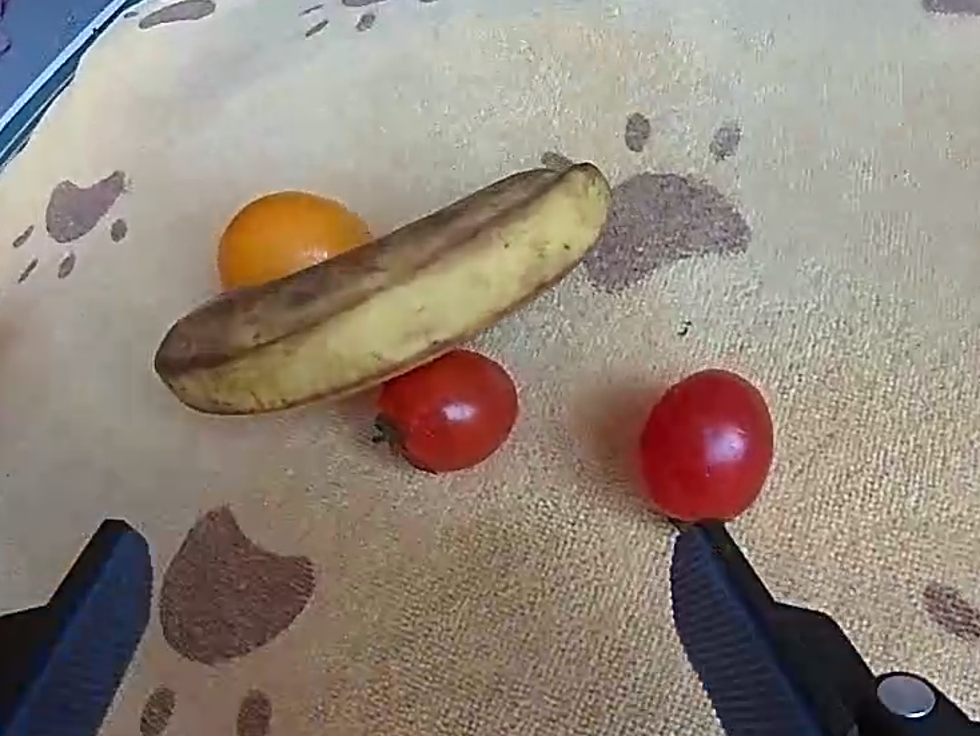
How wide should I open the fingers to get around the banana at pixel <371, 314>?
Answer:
about 2.6 centimeters
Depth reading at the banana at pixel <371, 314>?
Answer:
about 16.0 centimeters
